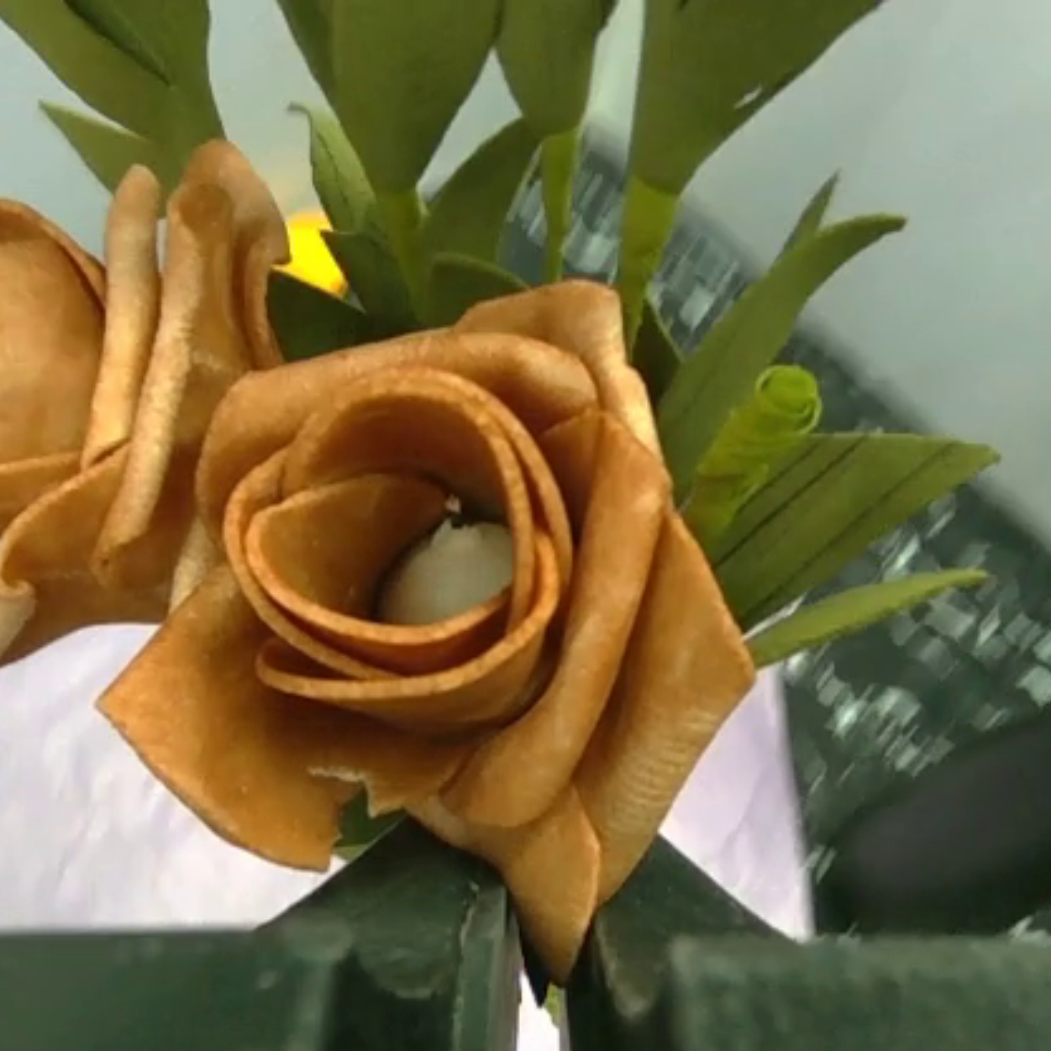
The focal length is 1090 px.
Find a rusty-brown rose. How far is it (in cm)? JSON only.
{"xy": [515, 717], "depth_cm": 8.5}
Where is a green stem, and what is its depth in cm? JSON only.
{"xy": [648, 202], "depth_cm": 10.0}
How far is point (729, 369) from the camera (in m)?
0.107
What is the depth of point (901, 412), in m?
0.831
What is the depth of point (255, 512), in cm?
8.2
